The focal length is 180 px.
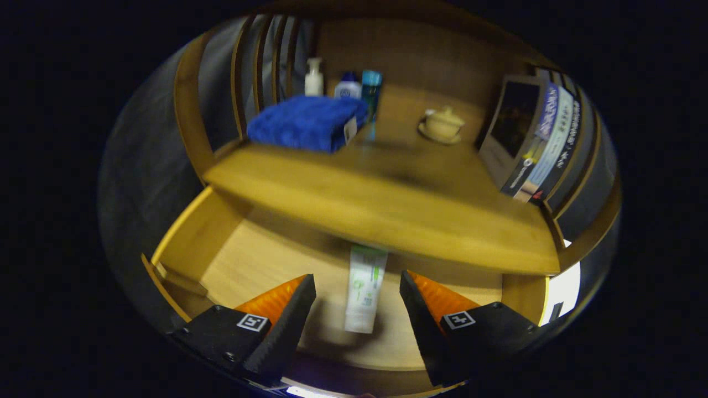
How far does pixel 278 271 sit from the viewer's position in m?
0.234

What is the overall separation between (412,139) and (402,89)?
0.165 metres

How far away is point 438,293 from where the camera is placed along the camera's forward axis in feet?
0.327

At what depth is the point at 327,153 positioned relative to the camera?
259 millimetres

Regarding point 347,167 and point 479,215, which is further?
point 347,167

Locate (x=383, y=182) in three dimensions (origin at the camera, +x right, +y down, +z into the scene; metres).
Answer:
(0.029, -0.033, 0.216)

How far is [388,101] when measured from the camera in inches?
14.91

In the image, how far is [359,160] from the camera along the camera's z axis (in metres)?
0.250

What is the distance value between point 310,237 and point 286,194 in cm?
11.4

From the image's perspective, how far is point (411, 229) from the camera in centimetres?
16.4

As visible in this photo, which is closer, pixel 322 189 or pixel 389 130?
pixel 322 189

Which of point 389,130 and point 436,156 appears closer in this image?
point 436,156

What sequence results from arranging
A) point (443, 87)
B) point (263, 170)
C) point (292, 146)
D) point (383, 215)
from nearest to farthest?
1. point (383, 215)
2. point (263, 170)
3. point (292, 146)
4. point (443, 87)

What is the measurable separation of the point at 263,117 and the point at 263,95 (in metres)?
0.077

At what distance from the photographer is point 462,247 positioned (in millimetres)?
151

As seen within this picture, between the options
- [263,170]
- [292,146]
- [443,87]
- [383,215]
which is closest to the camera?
[383,215]

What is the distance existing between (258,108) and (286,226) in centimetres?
26.9

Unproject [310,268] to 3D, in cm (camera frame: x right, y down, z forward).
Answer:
(-7.0, 10.3, 24.0)

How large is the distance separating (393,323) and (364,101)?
1.433ft

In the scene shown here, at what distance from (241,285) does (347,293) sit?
16.4 centimetres

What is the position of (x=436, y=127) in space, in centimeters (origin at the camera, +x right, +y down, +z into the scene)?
(15.7, -18.3, 31.0)

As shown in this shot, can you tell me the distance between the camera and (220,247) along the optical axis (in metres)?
0.242

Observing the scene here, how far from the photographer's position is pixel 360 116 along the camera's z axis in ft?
1.035
